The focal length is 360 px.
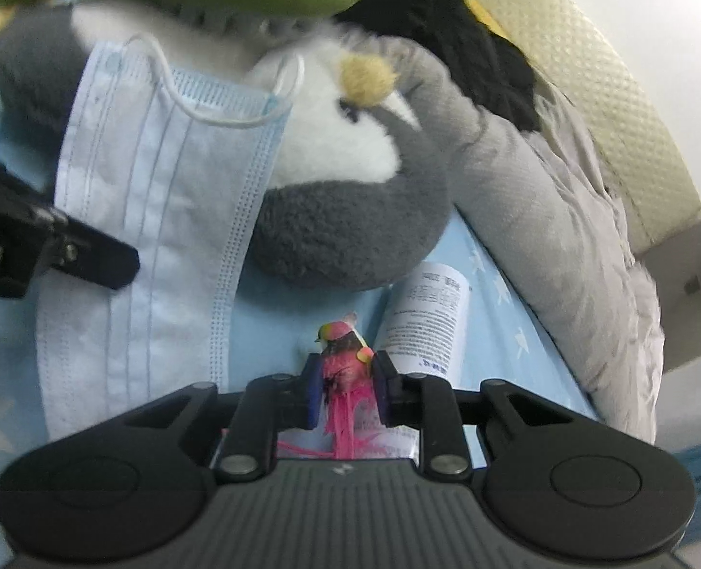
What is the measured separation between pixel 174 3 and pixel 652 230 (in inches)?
76.03

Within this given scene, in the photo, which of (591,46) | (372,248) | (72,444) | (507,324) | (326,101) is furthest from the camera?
(591,46)

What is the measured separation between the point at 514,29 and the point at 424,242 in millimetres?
1614

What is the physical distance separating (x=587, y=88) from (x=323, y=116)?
5.370 feet

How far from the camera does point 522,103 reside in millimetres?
516

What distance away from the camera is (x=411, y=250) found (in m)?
0.19

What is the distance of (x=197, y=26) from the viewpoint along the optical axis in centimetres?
13.6

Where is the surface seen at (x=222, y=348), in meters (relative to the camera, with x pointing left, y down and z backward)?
(0.063, 0.032, -0.169)

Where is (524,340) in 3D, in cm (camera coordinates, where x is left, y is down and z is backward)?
(-19.3, 6.3, -36.4)

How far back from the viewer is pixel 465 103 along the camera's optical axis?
1.128 ft

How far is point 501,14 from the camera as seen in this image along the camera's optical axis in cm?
114.9

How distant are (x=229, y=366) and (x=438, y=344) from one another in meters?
0.12

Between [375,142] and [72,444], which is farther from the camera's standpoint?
[375,142]

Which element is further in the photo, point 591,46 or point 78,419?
point 591,46

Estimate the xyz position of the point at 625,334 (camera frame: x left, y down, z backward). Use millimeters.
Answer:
(-395, 75, -402)

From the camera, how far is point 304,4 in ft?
0.42

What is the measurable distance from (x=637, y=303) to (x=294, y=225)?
97.6 centimetres

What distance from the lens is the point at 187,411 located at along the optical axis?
2.90 inches

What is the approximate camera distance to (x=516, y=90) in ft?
1.77

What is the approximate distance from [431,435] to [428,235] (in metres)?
0.14

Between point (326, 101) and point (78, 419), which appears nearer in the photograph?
point (78, 419)

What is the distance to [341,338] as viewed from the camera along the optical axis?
14.9 centimetres

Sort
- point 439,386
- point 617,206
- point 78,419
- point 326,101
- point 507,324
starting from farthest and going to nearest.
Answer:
point 617,206 > point 507,324 > point 326,101 > point 78,419 > point 439,386
